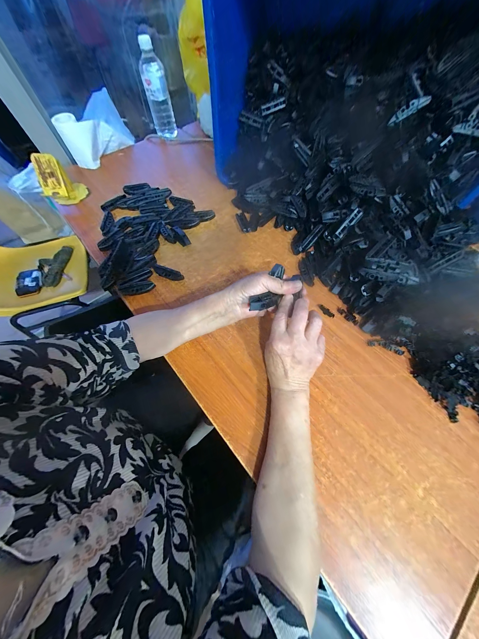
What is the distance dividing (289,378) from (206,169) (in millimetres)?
713

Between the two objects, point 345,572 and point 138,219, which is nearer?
point 345,572

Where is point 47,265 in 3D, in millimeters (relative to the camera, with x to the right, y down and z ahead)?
(-804, -227, 865)

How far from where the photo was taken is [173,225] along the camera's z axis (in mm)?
520

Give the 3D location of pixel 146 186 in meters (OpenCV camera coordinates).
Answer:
(-0.258, -0.367, 0.572)

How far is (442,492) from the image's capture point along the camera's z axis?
0.29 metres

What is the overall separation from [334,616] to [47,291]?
3.966 feet

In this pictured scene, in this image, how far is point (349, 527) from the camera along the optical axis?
276 mm

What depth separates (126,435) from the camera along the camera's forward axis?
292 mm

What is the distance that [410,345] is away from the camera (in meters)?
0.37

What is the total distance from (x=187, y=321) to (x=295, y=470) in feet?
0.84

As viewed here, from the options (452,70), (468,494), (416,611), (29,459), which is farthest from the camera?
(452,70)

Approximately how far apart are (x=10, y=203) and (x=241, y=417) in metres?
1.20

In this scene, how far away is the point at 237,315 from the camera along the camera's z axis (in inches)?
13.65

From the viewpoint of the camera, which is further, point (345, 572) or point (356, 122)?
point (356, 122)

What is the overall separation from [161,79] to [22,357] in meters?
0.86

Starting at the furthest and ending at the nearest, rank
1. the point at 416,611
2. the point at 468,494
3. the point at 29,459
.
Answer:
the point at 468,494, the point at 416,611, the point at 29,459

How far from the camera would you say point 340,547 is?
268 mm

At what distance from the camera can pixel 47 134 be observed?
59.4 cm

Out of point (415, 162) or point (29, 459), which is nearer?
point (29, 459)

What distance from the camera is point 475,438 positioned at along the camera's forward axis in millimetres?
323

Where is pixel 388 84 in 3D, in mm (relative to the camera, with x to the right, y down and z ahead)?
(316, -499, 440)

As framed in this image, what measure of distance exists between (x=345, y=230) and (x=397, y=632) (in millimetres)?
587
